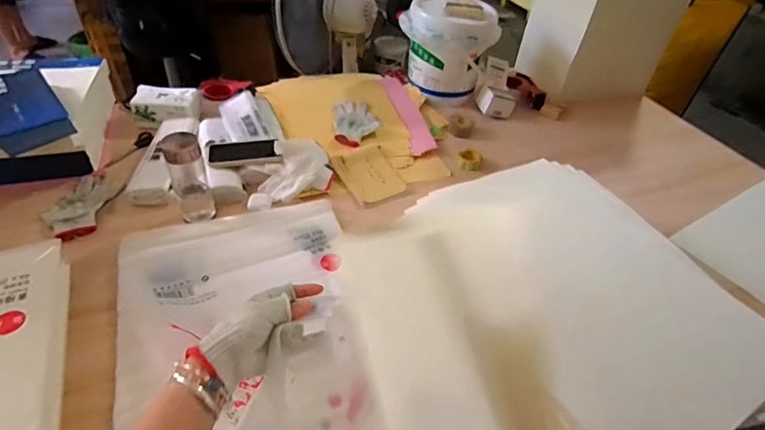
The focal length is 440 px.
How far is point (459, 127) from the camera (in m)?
1.247
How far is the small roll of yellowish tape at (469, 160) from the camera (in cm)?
115.0
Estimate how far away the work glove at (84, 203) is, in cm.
91.6
